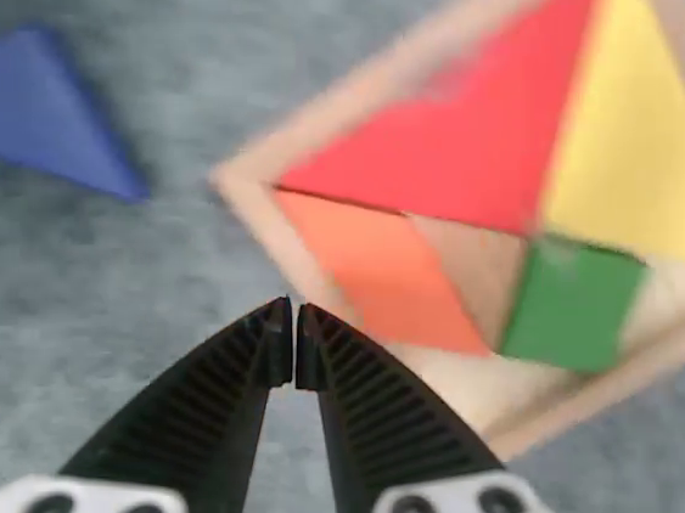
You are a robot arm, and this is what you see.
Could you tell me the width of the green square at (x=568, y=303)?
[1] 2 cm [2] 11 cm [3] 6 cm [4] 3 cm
4
